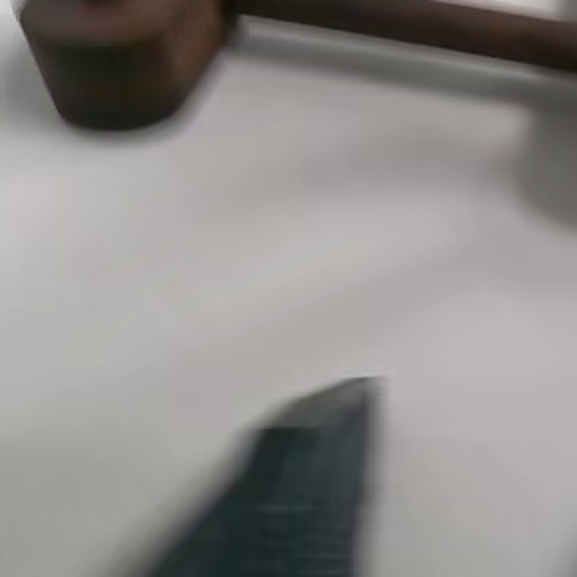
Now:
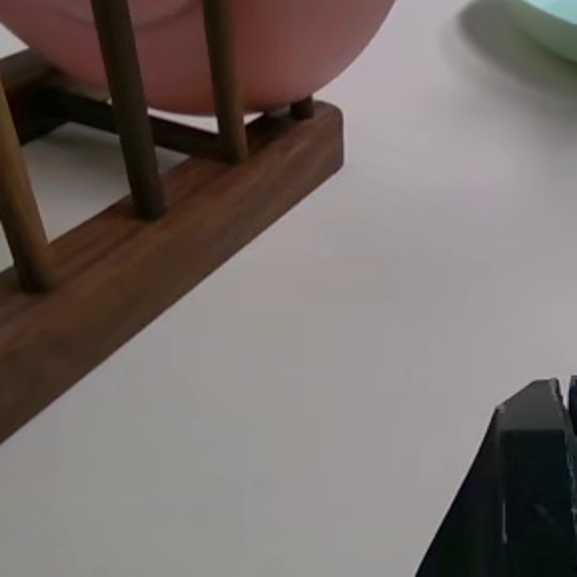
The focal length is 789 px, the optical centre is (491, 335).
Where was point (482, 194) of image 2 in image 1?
out of view
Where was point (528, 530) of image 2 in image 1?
on the gripper
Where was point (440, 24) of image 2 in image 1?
out of view
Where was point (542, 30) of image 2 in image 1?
out of view
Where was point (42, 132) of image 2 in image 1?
out of view
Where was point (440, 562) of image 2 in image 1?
on the gripper
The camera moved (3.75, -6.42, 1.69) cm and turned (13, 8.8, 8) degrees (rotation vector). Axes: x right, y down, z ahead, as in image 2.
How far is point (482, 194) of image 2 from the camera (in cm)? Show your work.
Match in image 1: out of view, so can't triangulate
Depth ≈ 27.0 cm
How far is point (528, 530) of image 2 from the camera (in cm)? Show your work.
Match in image 1: it moves with the camera, so can't triangulate
Depth ≈ 6.7 cm
